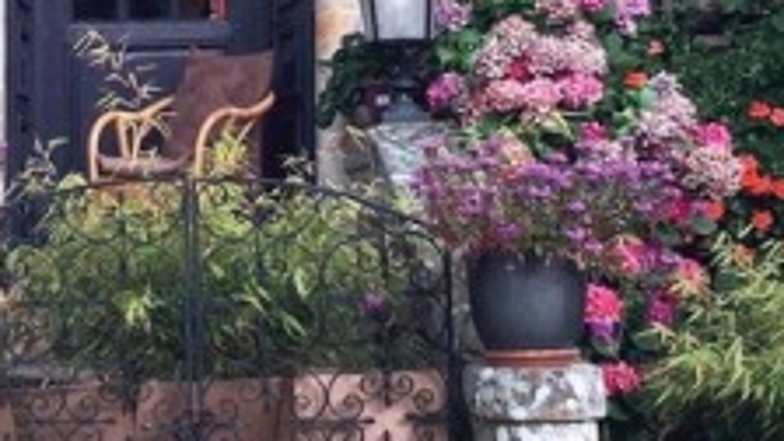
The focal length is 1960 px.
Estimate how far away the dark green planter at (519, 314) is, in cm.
420.7
